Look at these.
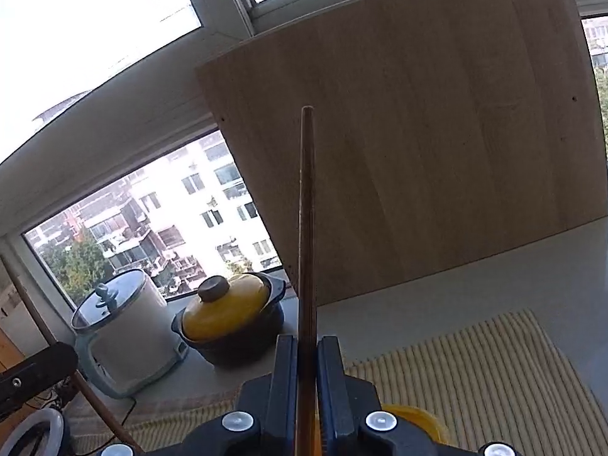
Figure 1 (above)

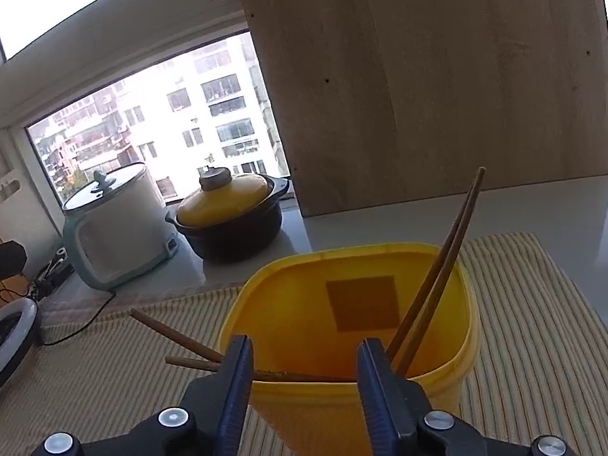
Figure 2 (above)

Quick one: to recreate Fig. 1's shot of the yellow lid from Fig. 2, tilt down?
no

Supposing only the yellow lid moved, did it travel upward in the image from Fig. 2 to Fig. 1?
no

